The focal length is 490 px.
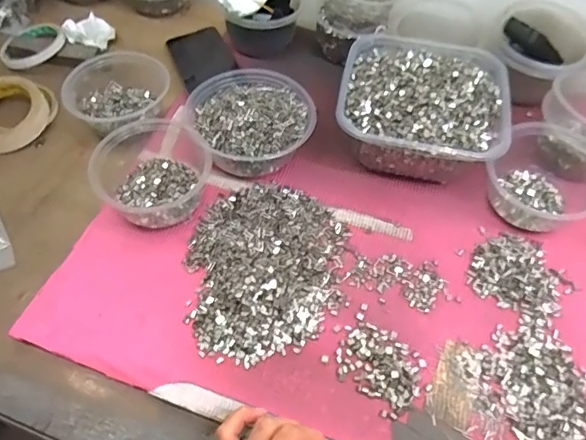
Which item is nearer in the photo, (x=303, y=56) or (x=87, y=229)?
(x=87, y=229)

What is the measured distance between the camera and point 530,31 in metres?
0.547

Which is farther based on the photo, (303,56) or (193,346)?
(303,56)

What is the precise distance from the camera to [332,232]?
49.9cm

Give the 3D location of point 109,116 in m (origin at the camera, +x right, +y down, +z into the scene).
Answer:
(-0.206, -0.116, 0.544)

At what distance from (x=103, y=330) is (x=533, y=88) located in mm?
546

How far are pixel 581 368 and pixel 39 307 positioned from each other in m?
0.487

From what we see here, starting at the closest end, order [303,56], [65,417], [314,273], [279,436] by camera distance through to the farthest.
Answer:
1. [279,436]
2. [65,417]
3. [314,273]
4. [303,56]

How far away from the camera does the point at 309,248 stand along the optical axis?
0.485 metres

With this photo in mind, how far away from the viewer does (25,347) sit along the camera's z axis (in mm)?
424

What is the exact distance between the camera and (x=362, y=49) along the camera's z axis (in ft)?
1.846

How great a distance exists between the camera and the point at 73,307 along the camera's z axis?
44.6 cm

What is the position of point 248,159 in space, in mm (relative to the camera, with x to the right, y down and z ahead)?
(-45, -61, 491)

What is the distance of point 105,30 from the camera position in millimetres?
651

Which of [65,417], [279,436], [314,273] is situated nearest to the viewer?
[279,436]

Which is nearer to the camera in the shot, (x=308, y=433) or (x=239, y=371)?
(x=308, y=433)

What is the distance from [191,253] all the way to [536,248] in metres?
0.345

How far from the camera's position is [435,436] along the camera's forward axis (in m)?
0.397

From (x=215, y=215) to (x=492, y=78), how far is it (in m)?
0.341

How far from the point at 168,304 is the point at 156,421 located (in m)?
0.100

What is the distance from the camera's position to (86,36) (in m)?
0.641

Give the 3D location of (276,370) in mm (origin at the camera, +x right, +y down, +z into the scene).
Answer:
(-15, 130, 421)

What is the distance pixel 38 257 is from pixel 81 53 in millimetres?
309
